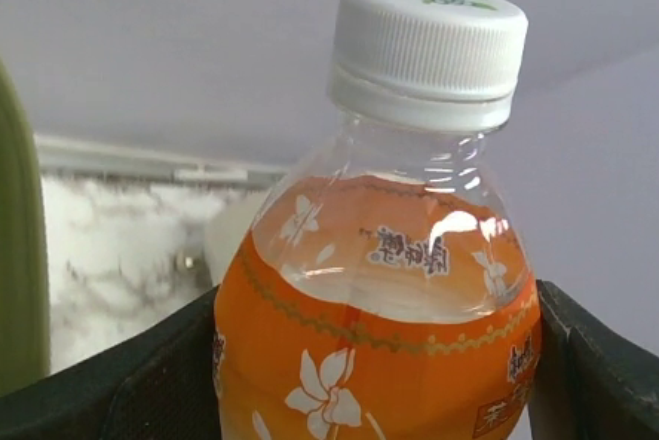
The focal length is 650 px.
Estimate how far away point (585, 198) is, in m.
0.867
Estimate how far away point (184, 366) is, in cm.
10.4
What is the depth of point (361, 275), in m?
0.100
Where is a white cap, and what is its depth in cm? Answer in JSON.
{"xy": [431, 34], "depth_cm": 9.3}
